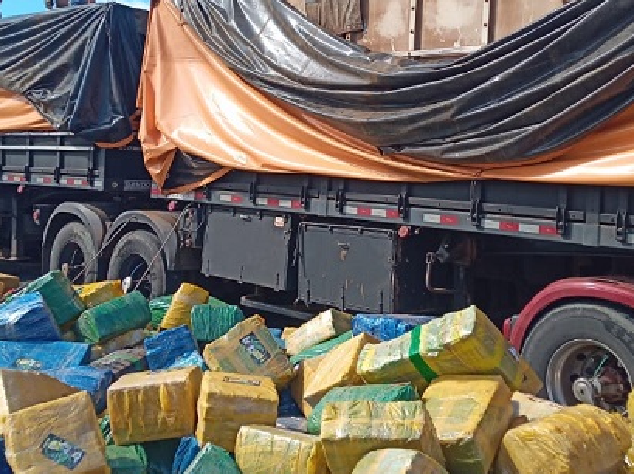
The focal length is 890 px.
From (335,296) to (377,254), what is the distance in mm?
624

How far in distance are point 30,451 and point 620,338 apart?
3.21 m

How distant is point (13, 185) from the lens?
11.3 m

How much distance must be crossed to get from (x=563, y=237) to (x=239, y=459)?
2.39 metres

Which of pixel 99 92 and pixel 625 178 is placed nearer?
pixel 625 178

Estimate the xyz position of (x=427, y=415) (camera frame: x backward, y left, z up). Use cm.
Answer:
(-365, -45, -72)

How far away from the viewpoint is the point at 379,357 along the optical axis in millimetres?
4482

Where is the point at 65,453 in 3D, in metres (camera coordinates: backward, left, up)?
(-4.24, 1.15, -0.99)

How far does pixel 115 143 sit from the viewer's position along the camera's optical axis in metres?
9.15

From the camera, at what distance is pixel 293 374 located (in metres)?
5.40

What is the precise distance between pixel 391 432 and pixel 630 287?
2.24m

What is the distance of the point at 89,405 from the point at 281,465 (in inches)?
41.8

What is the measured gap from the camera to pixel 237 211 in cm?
791

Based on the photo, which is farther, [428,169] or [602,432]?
[428,169]

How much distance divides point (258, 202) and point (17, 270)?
21.9 ft

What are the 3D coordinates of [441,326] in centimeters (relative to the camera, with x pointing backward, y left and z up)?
(-427, -59, -42)

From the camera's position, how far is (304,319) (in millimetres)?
7787

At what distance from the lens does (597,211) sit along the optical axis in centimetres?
513

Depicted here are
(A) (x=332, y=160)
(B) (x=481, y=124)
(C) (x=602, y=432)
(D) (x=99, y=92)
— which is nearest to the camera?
(C) (x=602, y=432)

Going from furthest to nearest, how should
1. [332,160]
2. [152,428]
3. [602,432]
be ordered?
1. [332,160]
2. [152,428]
3. [602,432]

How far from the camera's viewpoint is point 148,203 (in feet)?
30.6

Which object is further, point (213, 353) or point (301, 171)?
point (301, 171)

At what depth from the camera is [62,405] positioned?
4.38 m
